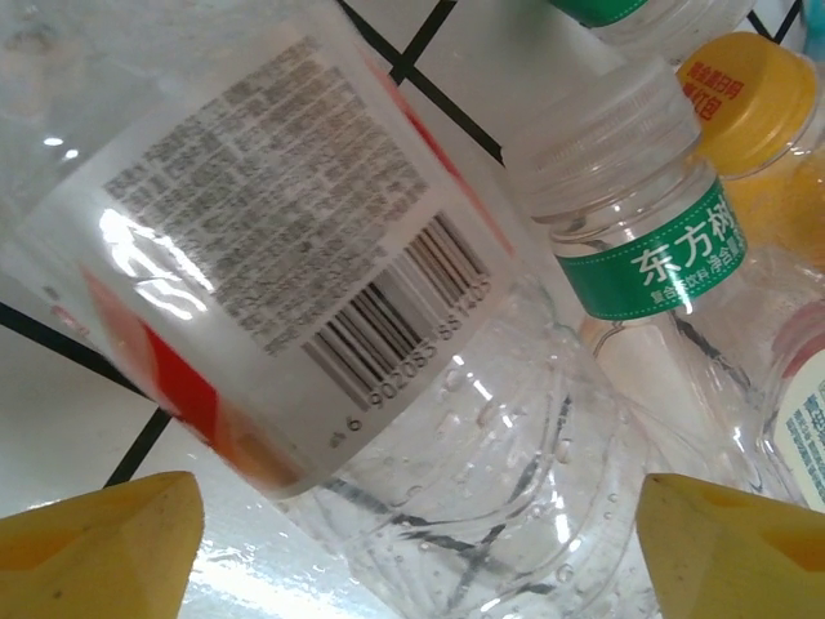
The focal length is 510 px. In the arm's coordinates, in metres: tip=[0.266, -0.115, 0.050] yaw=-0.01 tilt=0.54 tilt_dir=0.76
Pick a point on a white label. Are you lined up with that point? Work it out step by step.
White label: at (801, 422)
Going straight down, the gripper lands at: (351, 428)
Gap right in the picture ~ 0.084 m
Gap up in the picture ~ 0.009 m
Picture right, in the arm's axes = (cos(yaw), sin(yaw)) = (cos(-0.01), sin(-0.01)) = (1.000, -0.010)
Picture up, in the arm's axes = (-sin(yaw), cos(yaw)) = (0.010, 1.000)
Move = gap right * picture right + gap up * picture up = 0.084 * (1.000, -0.010) + 0.009 * (0.010, 1.000) = (0.084, 0.008) m
Goal = tip + move = (0.266, -0.115) + (0.084, 0.008) = (0.350, -0.107) m
Length of the move = sqrt(0.084**2 + 0.008**2) = 0.084 m
Lined up (within 0.02 m)? 0.084 >= 0.02, so no
